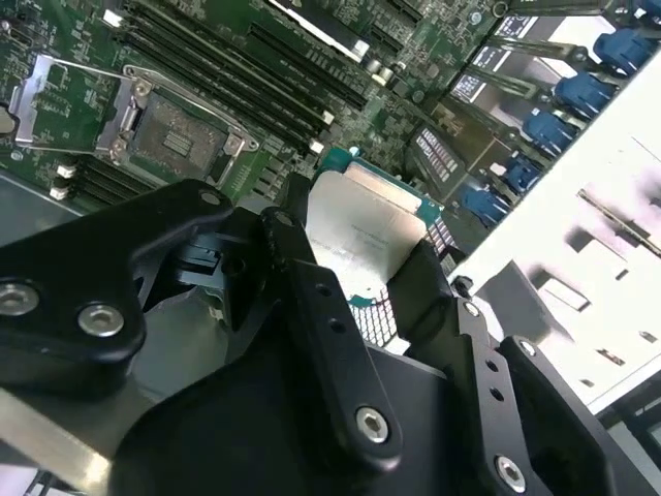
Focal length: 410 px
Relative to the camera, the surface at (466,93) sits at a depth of 28.6 centimetres.
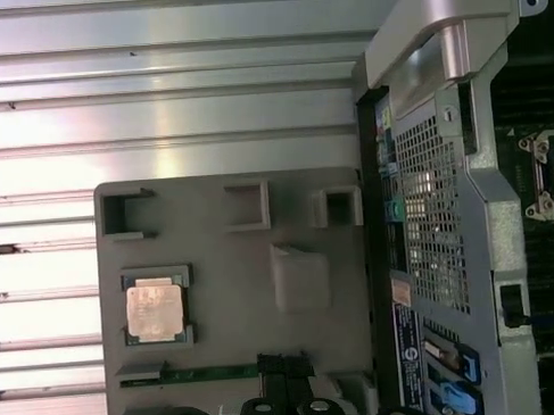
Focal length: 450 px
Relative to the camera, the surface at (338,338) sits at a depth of 37.1 centimetres.
